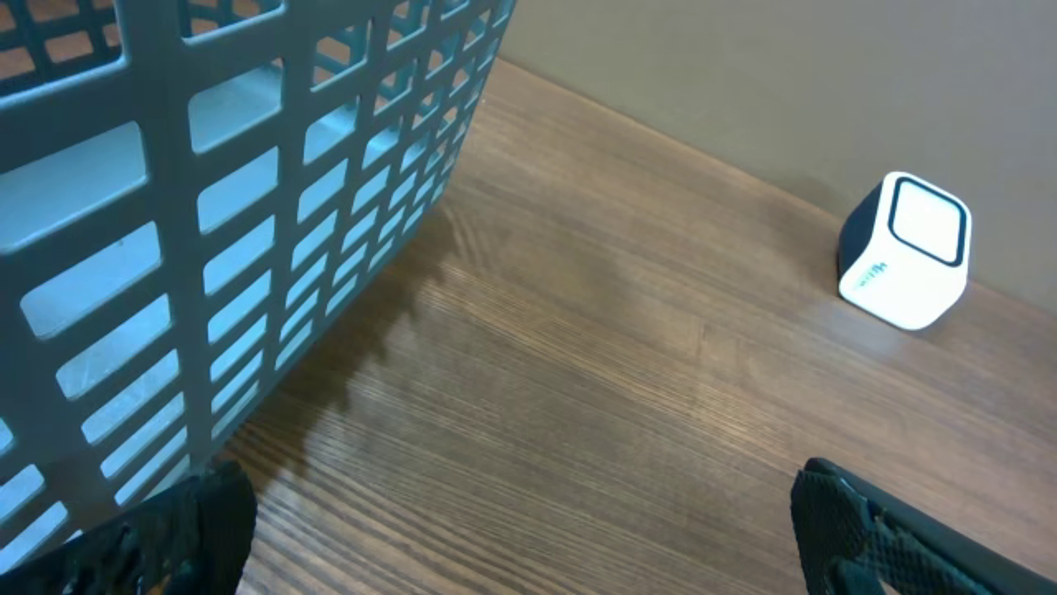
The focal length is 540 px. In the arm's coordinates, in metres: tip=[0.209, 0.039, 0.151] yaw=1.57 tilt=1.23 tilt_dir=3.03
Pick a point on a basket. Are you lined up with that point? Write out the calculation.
Basket: at (162, 90)
Where the gripper would land if lowered vertically: below the picture
Offset right in the picture ≈ -0.073 m
Offset up in the picture ≈ 0.045 m
Picture right, in the arm's axes = (cos(yaw), sin(yaw)) = (cos(1.57), sin(1.57)) = (0.001, 1.000)
Picture up, in the arm's axes = (-sin(yaw), cos(yaw)) = (-1.000, 0.001)
Move = offset right × picture right + offset up × picture up = -0.073 × (0.001, 1.000) + 0.045 × (-1.000, 0.001) = (-0.045, -0.073) m
New position = tip + move = (0.209, 0.039) + (-0.045, -0.073) = (0.164, -0.034) m
Distance to move = √((-0.045)² + (-0.073)²) = 0.086 m
Lined up (within 0.02 m)? 0.086 ≥ 0.02, so no
